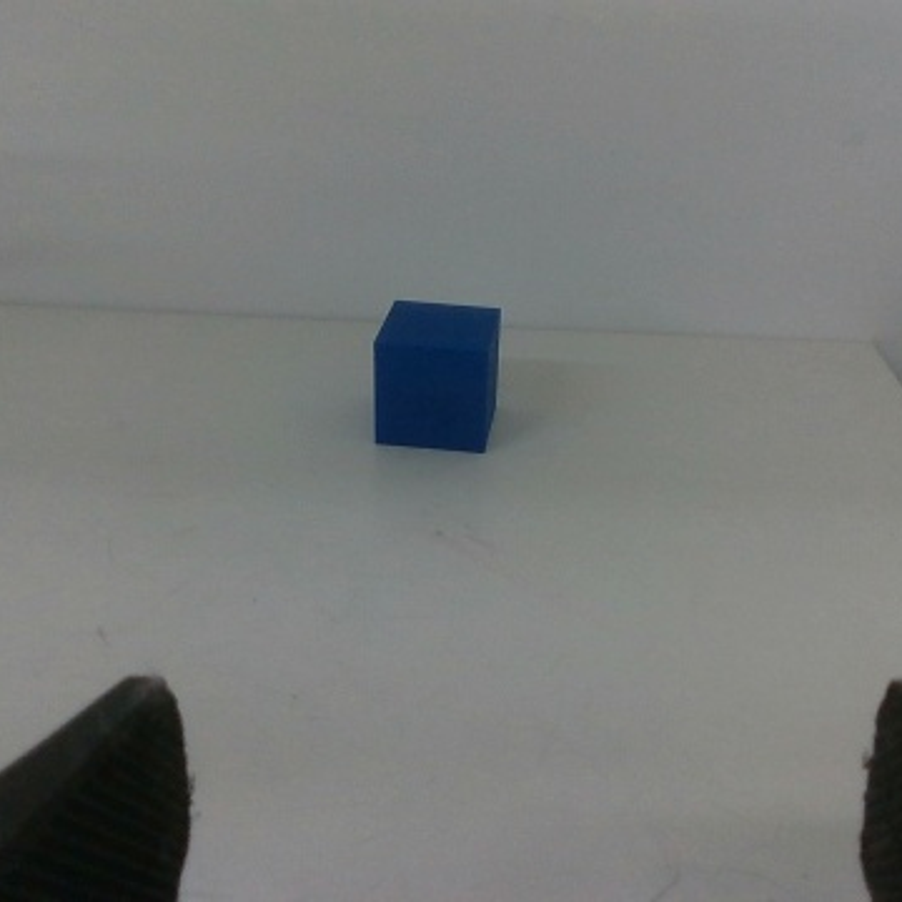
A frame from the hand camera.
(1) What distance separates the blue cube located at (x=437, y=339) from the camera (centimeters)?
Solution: 48.7 cm
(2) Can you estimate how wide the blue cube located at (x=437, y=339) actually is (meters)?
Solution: 0.052 m
